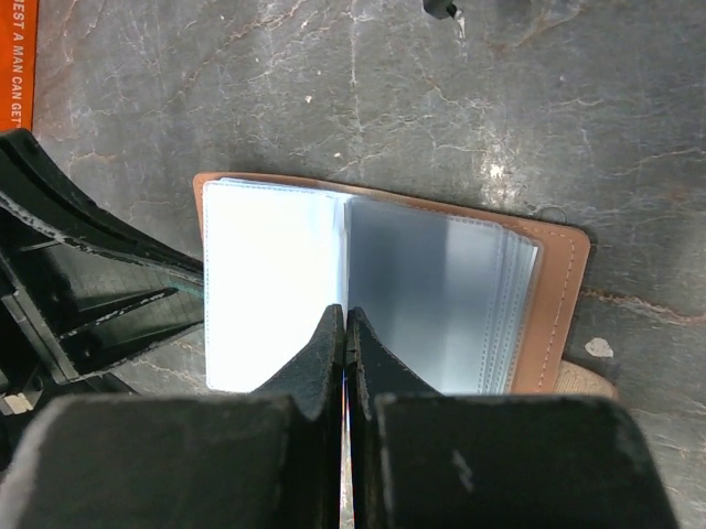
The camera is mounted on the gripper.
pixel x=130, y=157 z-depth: 26.6 cm
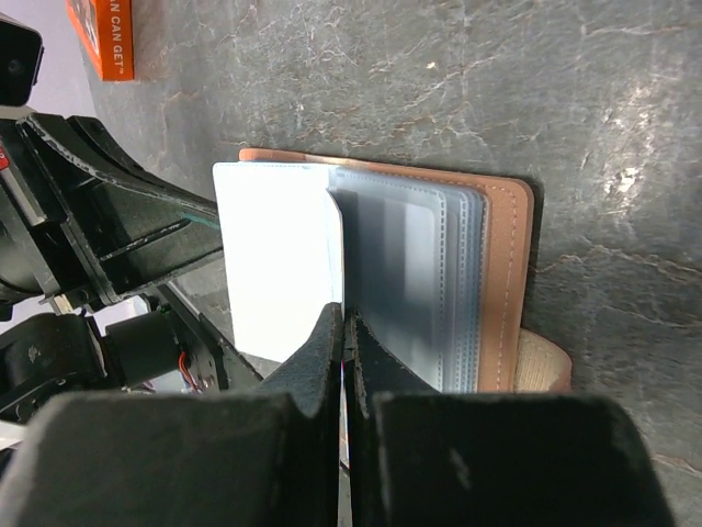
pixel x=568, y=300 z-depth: 10.8 cm
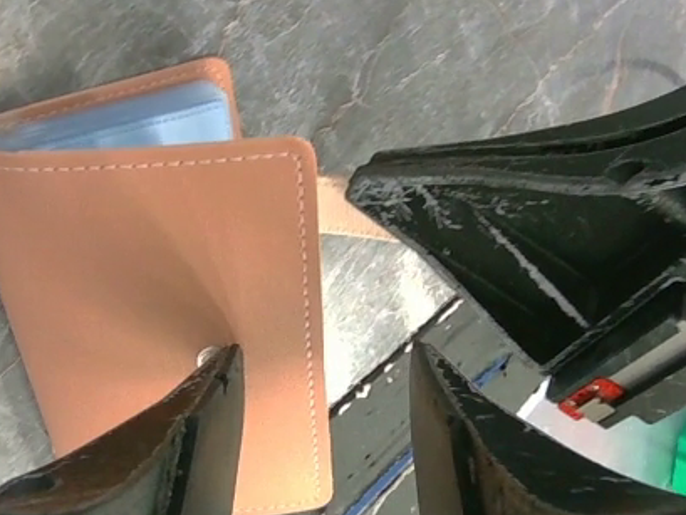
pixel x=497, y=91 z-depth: 28.8 cm
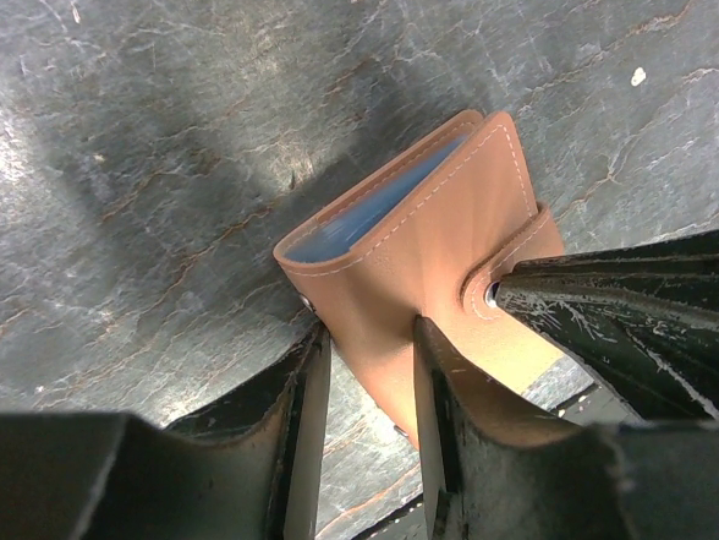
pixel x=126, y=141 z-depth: 10.7 cm
